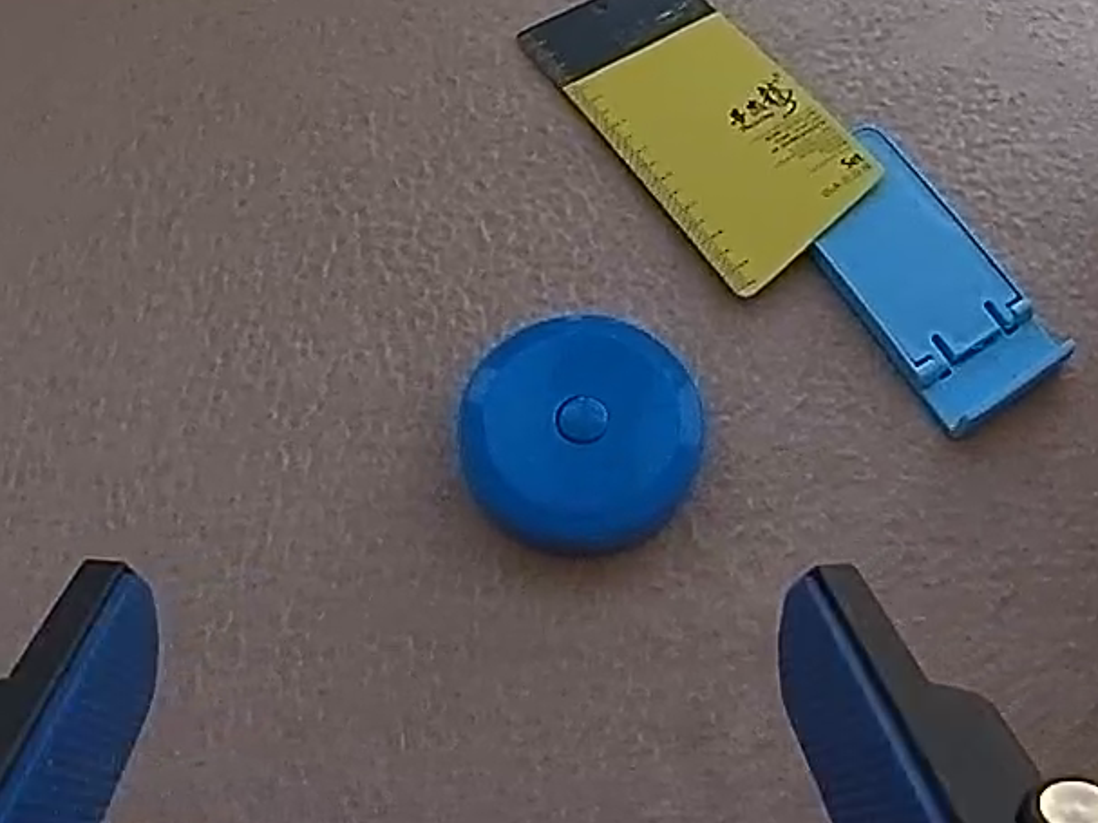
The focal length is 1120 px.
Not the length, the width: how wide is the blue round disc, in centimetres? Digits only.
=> 4.9
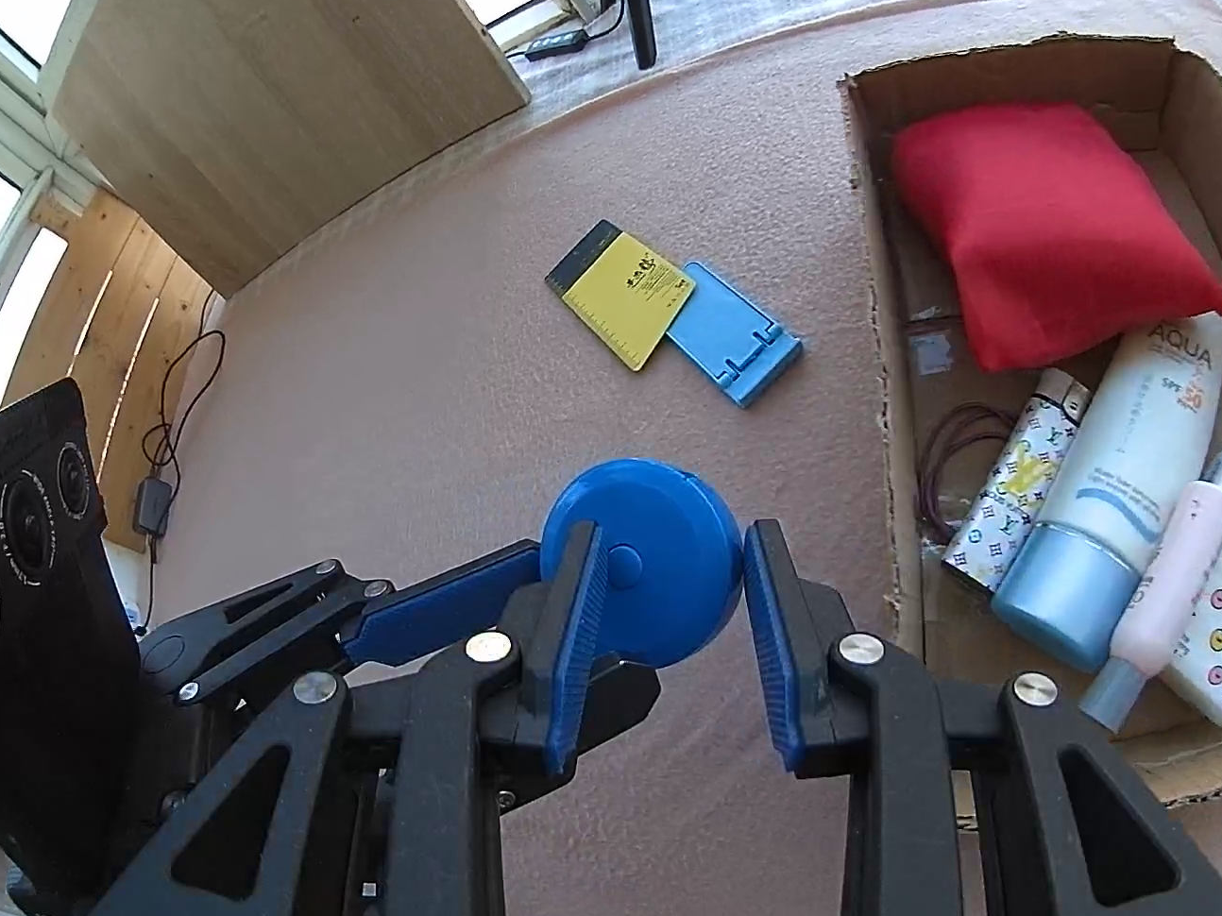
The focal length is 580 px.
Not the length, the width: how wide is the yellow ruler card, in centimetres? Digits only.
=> 5.0
